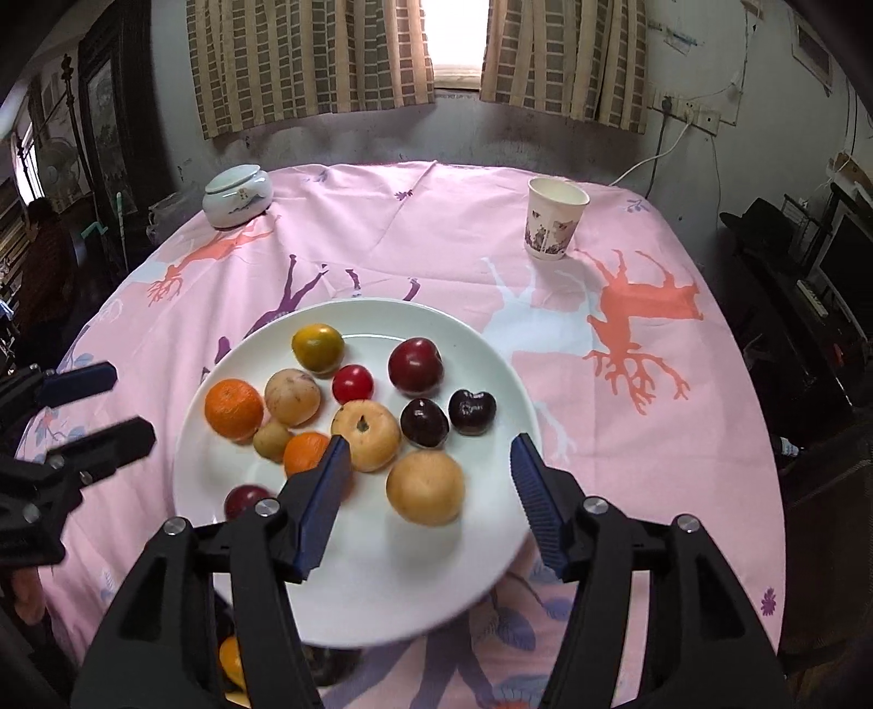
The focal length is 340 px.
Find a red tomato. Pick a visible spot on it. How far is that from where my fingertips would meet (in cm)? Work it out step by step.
Where the fingertips would meet: pixel (435, 449), depth ≈ 12.9 cm
Red tomato: pixel (353, 382), depth ≈ 22.8 cm
Forward = object depth - fingertip depth = 22.8 - 12.9 = 9.9 cm
Right of the fingertips ≈ -5.6 cm
Down from the fingertips ≈ -1.9 cm
Total distance = √(forward² + right² + down²) = √(9.9² + (-5.6)² + (-1.9)²) = 11.5 cm
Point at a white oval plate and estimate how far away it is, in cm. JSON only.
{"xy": [389, 580], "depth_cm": 16.4}
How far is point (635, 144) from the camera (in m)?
0.736
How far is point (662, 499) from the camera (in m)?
0.181
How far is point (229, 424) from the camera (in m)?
0.202
